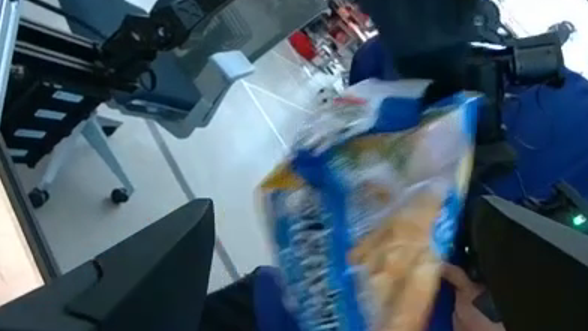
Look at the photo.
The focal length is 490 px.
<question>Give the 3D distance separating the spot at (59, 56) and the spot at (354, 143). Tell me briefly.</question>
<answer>Roughly 0.59 metres.</answer>
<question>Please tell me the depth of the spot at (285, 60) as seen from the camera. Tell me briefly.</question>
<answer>Close to 4.92 metres.</answer>
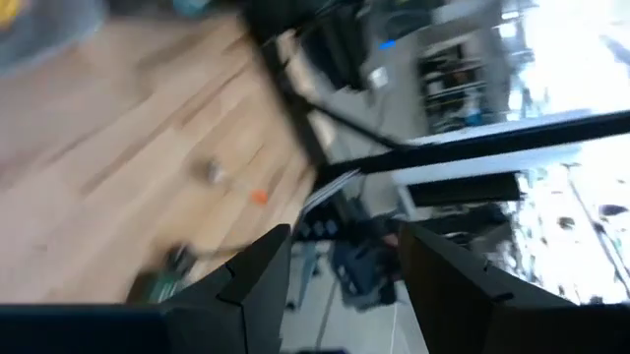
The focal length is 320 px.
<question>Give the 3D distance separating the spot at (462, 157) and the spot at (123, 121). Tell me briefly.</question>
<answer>Roughly 0.60 metres.</answer>
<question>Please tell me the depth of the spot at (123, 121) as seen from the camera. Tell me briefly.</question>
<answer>Close to 0.38 metres.</answer>
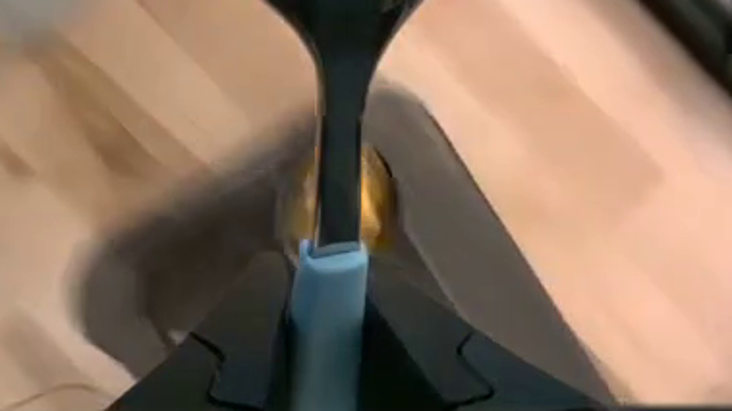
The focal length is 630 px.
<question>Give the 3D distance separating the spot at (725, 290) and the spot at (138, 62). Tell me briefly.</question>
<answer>Roughly 0.30 metres.</answer>
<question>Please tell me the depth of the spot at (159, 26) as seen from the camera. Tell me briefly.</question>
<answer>Close to 0.28 metres.</answer>
